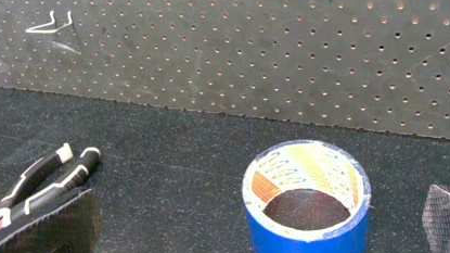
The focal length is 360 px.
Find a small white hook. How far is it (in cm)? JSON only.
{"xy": [33, 29], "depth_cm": 45.7}
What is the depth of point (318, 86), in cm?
36.9
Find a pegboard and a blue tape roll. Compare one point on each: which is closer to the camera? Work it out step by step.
Pegboard: pixel (399, 16), depth: about 31.6 cm
Blue tape roll: pixel (322, 252), depth: about 21.6 cm
Comparison: 21.6 < 31.6
Closer to the camera: blue tape roll
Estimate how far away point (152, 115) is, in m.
0.43
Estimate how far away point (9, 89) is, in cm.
52.2
